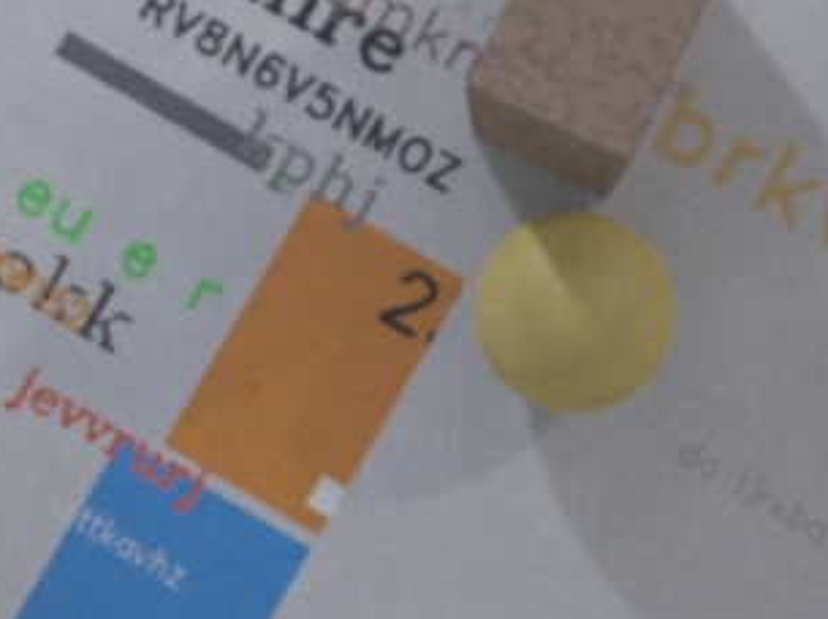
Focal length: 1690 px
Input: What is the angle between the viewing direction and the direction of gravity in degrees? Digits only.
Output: 3
